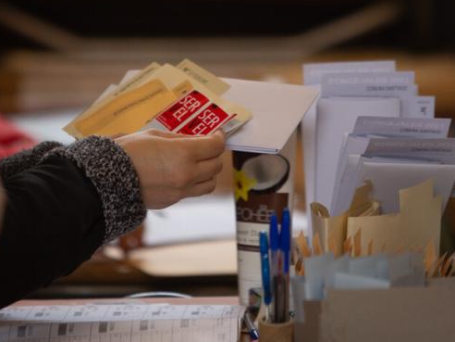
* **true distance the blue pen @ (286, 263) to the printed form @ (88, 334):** 0.25 m
